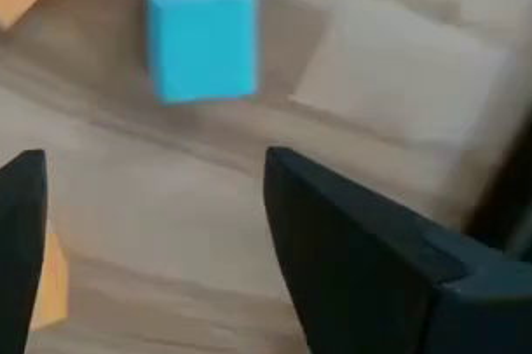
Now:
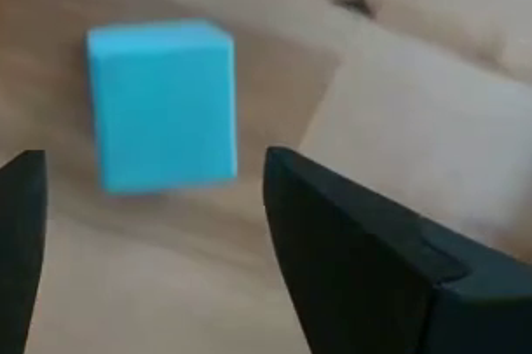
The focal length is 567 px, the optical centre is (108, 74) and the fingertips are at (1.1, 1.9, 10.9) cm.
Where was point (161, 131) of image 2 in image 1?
[203, 57]
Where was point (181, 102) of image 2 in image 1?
[218, 37]
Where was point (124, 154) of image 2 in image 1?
[178, 72]
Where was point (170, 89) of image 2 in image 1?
[210, 27]
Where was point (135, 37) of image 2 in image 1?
out of view
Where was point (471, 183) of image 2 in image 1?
[436, 113]
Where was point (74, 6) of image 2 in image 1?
out of view
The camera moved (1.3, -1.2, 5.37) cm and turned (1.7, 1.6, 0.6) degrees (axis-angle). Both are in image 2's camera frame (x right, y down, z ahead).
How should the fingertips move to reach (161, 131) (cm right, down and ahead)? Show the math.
Match in image 1: (203, 57)
Lens distortion: small
With the camera's turn undone = (203, 57) rotated by (-1.7, -1.6, -0.6) degrees = (187, 73)
Disparity in y = 73 - 131 = -58 px
Pixels from centre = 73 - 74 = -1 px
Depth = (focal length * move down - pixels from centre * move ahead) / disparity = (567 * (-1.2) - (-1) * 5.37) / (-58) = (-680.4 - (-5.37)) / (-58) = -675.03 / (-58) = 11.6 cm
Right of the camera = (x - centre x) * depth / focal length = (161 - 108) * 11.6 / 567 = 1.1 cm
Down from the camera = (y - centre y) * depth / focal length = (131 - 74) * 11.6 / 567 = 1.2 cm
From the fingertips = (right, down, depth) - fingertips = (1.1, 1.2, 11.6) - (1.1, 1.9, 10.9) = (0.0, -0.7, 0.7) cm
Between the fingers? maybe
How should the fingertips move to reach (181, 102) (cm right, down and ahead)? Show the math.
Match in image 1: (218, 37)
Lens distortion: small
With the camera's turn undone = (218, 37) rotated by (-1.7, -1.6, -0.6) degrees = (201, 53)
Disparity in y = 53 - 102 = -49 px
Pixels from centre = 53 - 74 = -21 px
Depth = (focal length * move down - pixels from centre * move ahead) / disparity = (567 * (-1.2) - (-21) * 5.37) / (-49) = (-680.4 - (-112.77)) / (-49) = -567.63 / (-49) = 11.6 cm
Right of the camera = (x - centre x) * depth / focal length = (181 - 108) * 11.6 / 567 = 1.5 cm
Down from the camera = (y - centre y) * depth / focal length = (102 - 74) * 11.6 / 567 = 0.6 cm
From the fingertips = (right, down, depth) - fingertips = (1.5, 0.6, 11.6) - (1.1, 1.9, 10.9) = (0.4, -1.3, 0.7) cm
Between the fingers? maybe
